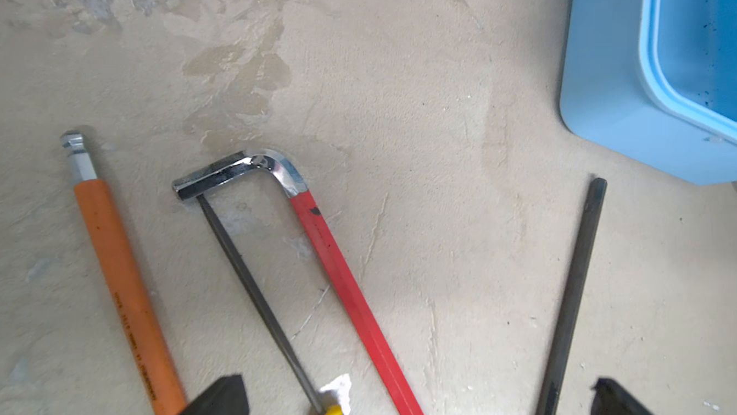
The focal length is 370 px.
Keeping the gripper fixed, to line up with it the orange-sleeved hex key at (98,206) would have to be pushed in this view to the right.
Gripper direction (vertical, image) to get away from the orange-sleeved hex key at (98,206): down.
